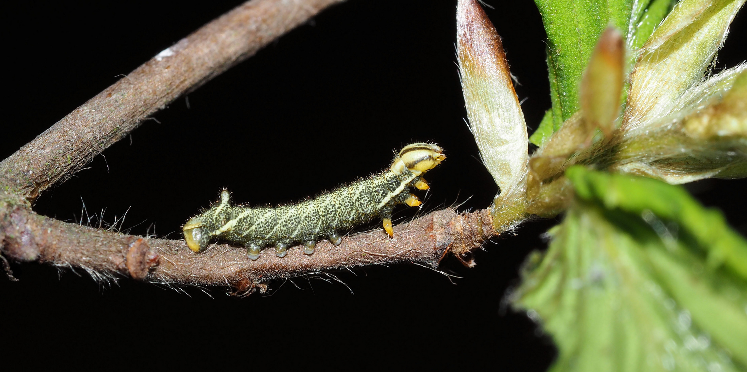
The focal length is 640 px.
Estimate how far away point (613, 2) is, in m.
0.03
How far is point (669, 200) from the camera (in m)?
0.02
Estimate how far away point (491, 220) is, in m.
0.04
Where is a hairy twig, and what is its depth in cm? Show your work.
Pixel: (224, 256)
Opposite edges: (3, 252), (493, 234)
Size in pixels = sqrt((493 - 3)^2 + (252 - 234)^2) = 490 px
True size ≈ 2.8 cm
Depth = focal length * true size / size in pixels = 640 * 2.8 / 490 = 3.7 cm
